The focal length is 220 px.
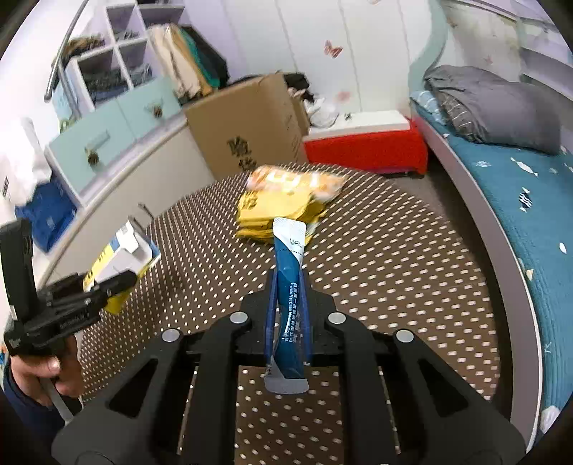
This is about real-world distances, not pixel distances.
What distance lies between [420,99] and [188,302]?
159.2 centimetres

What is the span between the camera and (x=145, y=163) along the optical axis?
0.74m

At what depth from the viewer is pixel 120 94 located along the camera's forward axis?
641 millimetres

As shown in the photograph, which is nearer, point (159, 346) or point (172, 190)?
point (159, 346)

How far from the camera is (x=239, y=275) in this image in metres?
0.24

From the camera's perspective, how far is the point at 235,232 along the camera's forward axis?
0.29 meters

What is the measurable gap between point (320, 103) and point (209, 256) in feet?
4.26

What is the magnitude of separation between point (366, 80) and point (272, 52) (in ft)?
2.21

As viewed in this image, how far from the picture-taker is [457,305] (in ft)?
0.45

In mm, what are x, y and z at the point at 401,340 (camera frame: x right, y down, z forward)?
(40, 42, 61)

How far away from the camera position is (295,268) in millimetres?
114

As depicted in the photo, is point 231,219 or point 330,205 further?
point 231,219

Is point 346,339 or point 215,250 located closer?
point 346,339

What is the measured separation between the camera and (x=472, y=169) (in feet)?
2.08

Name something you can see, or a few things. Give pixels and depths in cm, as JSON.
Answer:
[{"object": "orange wrapper", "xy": [294, 180], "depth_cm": 27.3}, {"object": "blue sachet", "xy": [288, 272], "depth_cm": 11.1}]

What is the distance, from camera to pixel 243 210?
0.25 metres

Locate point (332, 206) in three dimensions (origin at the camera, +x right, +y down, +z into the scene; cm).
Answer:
(5.6, -1.7, 27.5)

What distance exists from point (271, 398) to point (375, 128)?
137.2cm
